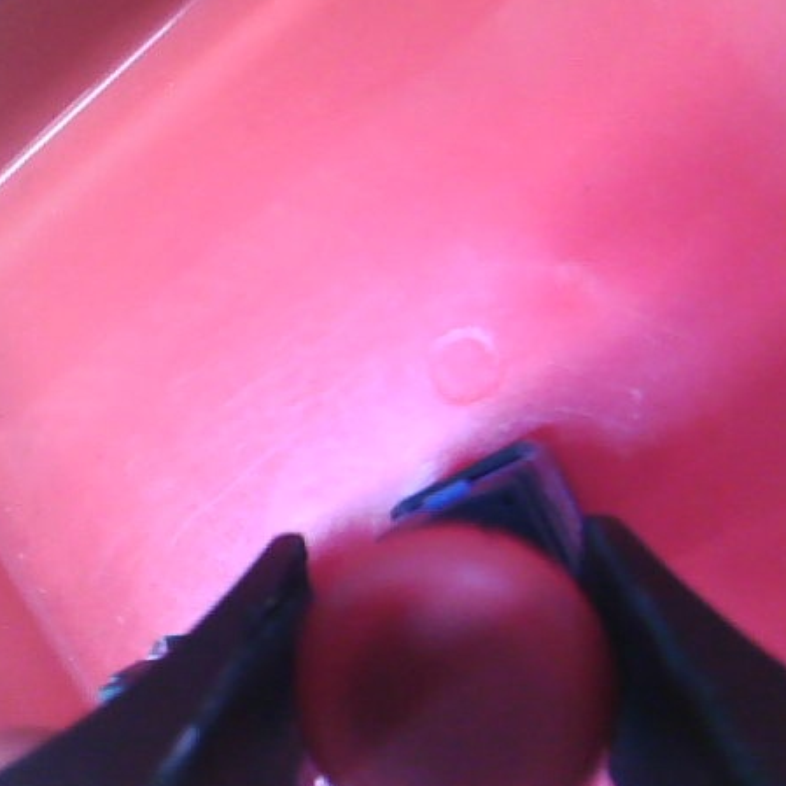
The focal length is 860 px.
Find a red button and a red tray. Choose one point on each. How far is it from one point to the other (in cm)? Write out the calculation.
Red button: at (454, 659), depth ≈ 8.9 cm
Red tray: at (233, 273), depth ≈ 19.4 cm
Difference in the image plane ≈ 6.9 cm
Depth difference = 19.4 - 8.9 = 10.5 cm
Total distance = sqrt(difference in the image plane^2 + depth difference^2) = sqrt(6.9^2 + 10.5^2) = 12.6 cm
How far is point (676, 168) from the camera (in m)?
0.17
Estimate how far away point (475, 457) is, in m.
0.18
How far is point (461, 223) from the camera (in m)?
0.18
